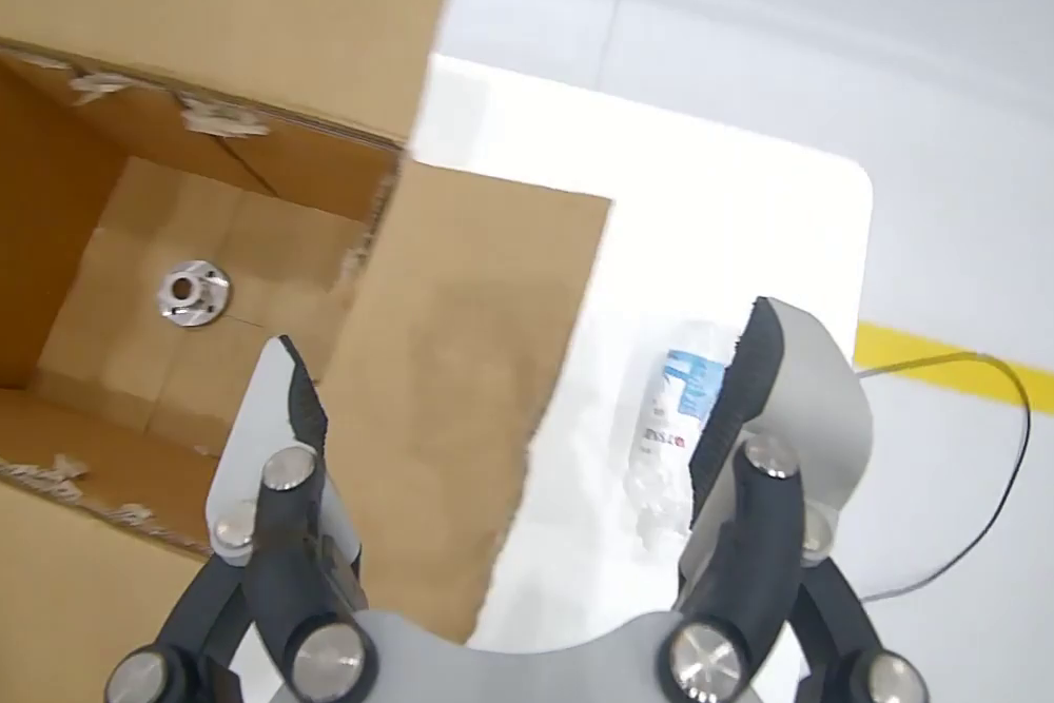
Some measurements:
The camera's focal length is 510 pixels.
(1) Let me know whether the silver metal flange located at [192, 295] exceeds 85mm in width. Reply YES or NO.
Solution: NO
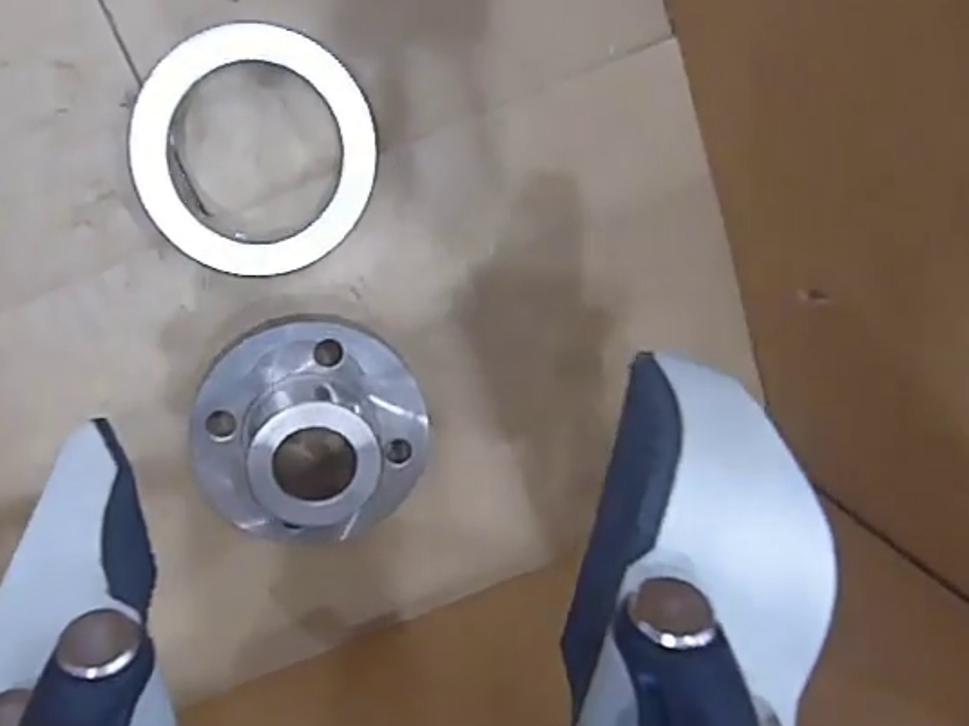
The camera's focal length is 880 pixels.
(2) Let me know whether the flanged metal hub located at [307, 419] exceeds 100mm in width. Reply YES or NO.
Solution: NO
